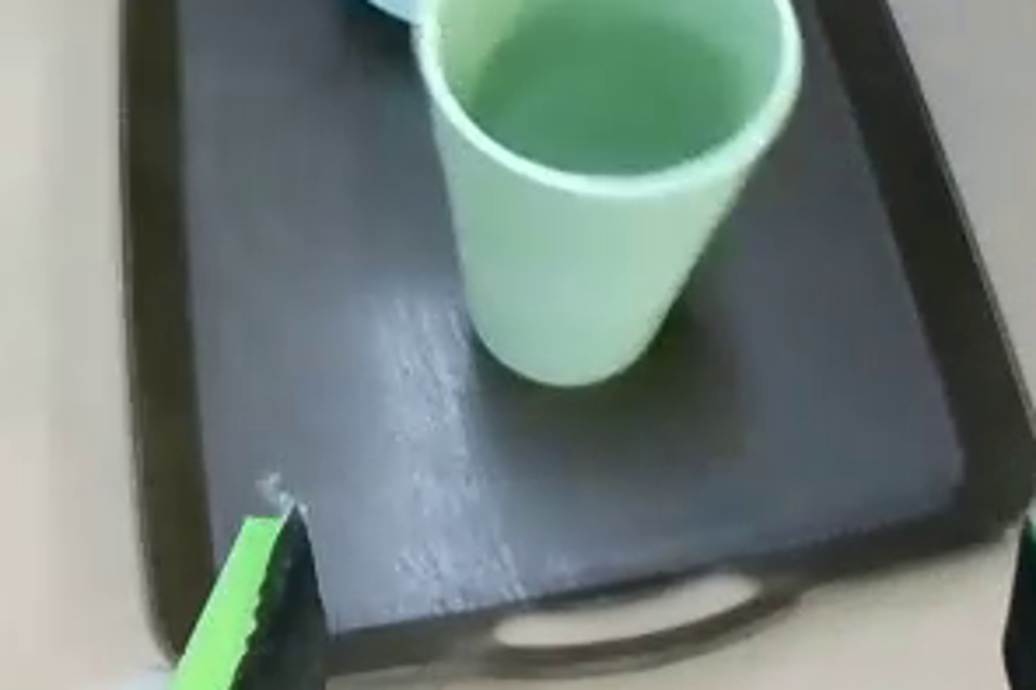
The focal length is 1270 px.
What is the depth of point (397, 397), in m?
0.41
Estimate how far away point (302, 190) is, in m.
0.44
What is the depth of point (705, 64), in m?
0.34
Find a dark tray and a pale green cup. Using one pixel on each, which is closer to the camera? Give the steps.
Dark tray: pixel (824, 422), depth ≈ 42.0 cm
Pale green cup: pixel (607, 47), depth ≈ 35.9 cm
Depths: 35.9 < 42.0
Closer: pale green cup
